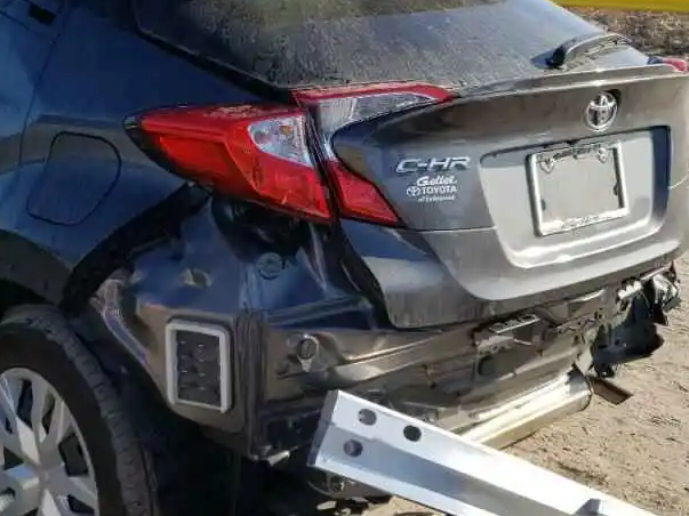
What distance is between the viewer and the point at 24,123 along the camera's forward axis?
2916mm

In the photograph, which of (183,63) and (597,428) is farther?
(597,428)

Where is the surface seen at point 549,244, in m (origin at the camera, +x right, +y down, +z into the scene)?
(0.50, -0.03, 2.87)

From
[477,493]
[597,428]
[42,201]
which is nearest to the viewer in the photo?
[477,493]

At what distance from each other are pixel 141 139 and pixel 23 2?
32.0 inches

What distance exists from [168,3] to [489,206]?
0.93 m

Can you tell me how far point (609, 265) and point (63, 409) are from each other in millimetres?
1448

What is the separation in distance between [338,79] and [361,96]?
0.12 m

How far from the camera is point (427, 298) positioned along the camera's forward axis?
8.50 ft

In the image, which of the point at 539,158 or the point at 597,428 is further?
the point at 597,428

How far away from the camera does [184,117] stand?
2499 mm

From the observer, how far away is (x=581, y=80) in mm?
2921

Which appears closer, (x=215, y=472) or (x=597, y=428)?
(x=215, y=472)

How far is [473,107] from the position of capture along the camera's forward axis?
2.63 meters

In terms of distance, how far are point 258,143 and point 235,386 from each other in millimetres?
527

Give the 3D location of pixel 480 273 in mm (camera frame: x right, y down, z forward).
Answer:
(312, 35, 2677)

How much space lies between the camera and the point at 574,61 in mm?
3161

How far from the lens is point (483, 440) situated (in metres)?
2.99

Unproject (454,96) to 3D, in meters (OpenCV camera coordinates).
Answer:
(0.25, -0.37, 2.64)

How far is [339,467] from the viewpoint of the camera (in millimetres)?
2288

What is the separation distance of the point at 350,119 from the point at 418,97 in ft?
0.60

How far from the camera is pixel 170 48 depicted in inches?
107

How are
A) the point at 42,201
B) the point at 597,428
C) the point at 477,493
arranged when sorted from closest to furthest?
the point at 477,493
the point at 42,201
the point at 597,428
